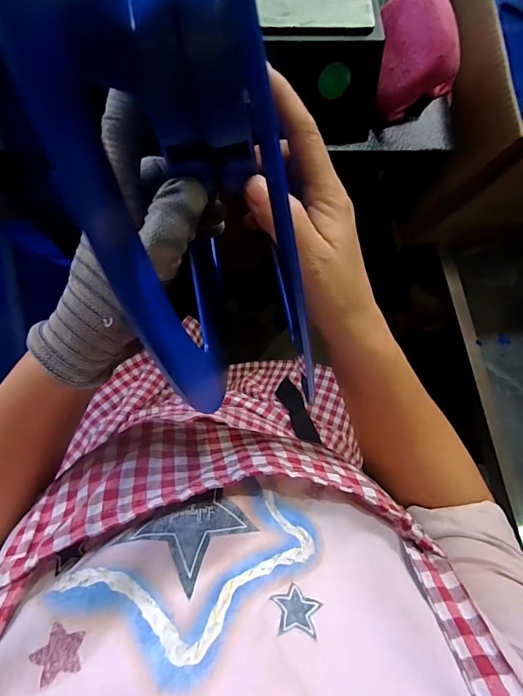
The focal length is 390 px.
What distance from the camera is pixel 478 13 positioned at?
1.507 feet

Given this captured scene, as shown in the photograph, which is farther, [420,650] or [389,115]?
[389,115]

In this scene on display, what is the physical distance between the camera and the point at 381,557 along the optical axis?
22.4cm

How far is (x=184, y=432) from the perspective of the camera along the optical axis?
0.966 ft

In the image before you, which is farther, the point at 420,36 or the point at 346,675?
the point at 420,36

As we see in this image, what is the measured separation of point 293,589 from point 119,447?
14.8 cm

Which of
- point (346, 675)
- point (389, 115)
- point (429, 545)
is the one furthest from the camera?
point (389, 115)

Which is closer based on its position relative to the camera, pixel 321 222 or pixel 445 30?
pixel 321 222

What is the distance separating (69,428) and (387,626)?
229 mm

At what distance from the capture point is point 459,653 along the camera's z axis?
184 millimetres

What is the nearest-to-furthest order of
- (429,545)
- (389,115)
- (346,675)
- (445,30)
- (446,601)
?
(346,675), (446,601), (429,545), (445,30), (389,115)

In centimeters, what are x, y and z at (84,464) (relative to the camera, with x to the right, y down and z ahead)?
(-12.3, 8.1, 26.7)

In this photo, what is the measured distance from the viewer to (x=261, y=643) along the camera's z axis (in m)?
0.177

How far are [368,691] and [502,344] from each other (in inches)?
25.55

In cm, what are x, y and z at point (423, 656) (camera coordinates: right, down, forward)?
(7.4, 14.2, 18.4)

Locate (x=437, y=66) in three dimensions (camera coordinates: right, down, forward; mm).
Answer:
(180, -290, 398)

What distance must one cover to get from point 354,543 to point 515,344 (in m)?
0.608

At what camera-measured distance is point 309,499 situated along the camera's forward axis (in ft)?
0.788

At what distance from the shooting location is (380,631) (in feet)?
0.634

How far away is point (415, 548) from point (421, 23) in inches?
19.38

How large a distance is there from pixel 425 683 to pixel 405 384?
15.8 centimetres

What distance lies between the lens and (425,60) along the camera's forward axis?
1.313 feet

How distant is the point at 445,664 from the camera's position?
18.1 cm
